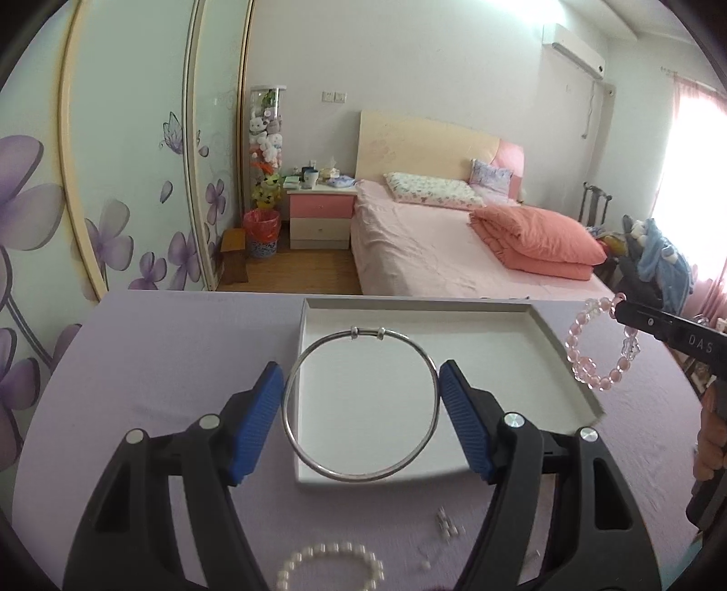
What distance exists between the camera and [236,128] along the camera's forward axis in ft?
5.252

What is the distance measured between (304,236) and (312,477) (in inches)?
74.64

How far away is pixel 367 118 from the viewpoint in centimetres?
174.7

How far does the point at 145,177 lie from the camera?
722 millimetres

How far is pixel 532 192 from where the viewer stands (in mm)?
2283

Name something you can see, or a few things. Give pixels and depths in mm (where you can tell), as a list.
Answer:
- pearl bracelet (329, 566)
- shallow white tray (313, 314): 329 mm
- lavender-covered bench (159, 363): 250 mm

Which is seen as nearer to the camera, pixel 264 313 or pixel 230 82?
pixel 264 313

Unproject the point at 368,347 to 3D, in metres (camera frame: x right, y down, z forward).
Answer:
(0.007, 0.057, 0.315)

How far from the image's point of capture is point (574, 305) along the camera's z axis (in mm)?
453

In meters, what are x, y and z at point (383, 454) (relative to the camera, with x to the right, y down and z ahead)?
(0.019, 0.136, 0.213)

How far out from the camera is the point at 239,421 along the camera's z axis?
2.77 inches

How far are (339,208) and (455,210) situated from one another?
0.792 meters

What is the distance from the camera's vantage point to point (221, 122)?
1.311 meters

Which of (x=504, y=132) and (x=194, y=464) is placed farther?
(x=504, y=132)

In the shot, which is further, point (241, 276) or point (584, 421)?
point (241, 276)

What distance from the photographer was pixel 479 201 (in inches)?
69.94

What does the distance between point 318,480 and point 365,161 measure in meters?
2.106

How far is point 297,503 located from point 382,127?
7.115ft
